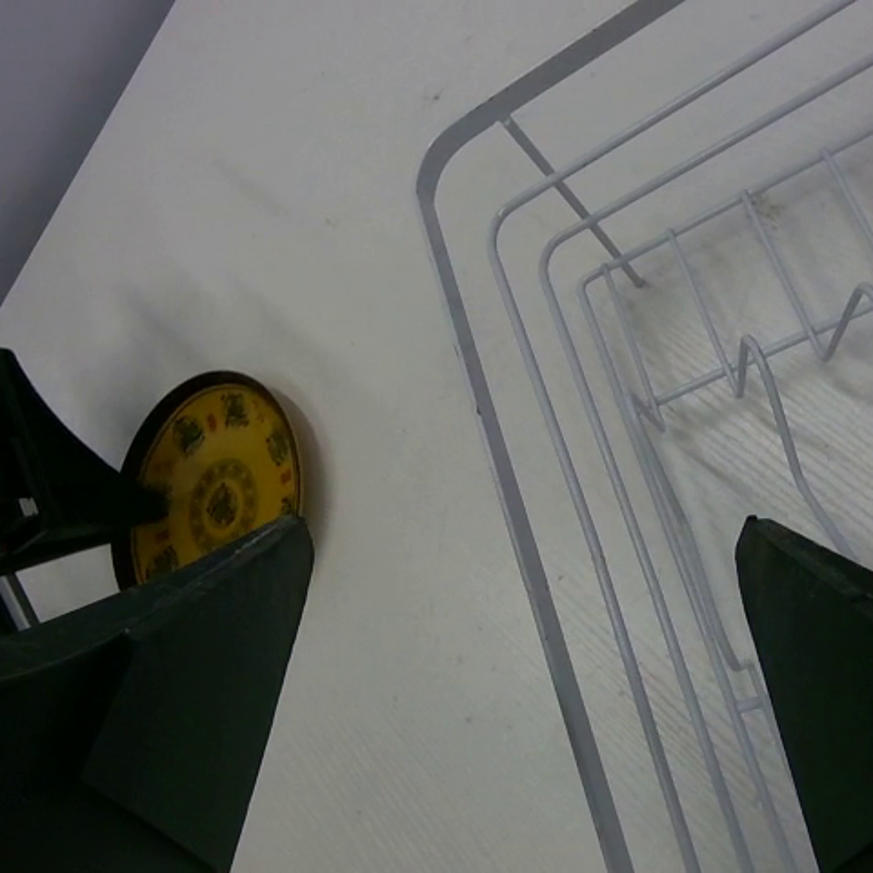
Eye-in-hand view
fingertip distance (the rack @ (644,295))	182 millimetres.
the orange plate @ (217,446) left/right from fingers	174 millimetres left.
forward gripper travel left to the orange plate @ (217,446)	179 millimetres.
